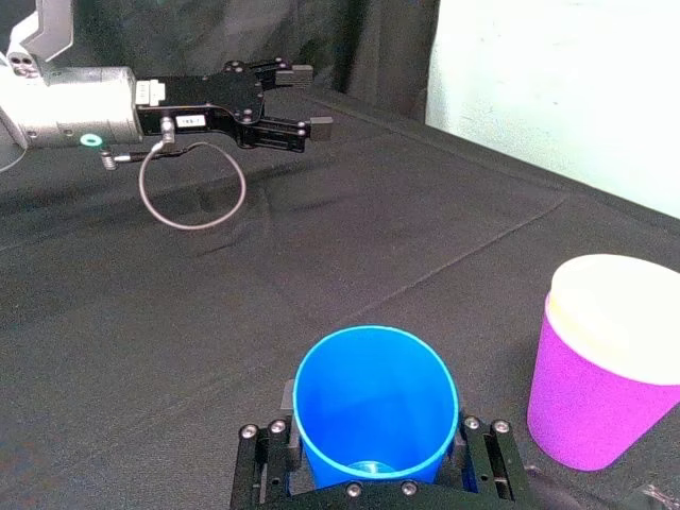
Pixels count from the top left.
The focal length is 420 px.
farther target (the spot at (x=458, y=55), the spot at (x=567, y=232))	the spot at (x=458, y=55)
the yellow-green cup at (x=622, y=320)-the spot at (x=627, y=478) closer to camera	the yellow-green cup at (x=622, y=320)
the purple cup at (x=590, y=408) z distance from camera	0.17 m
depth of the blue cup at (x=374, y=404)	0.19 m
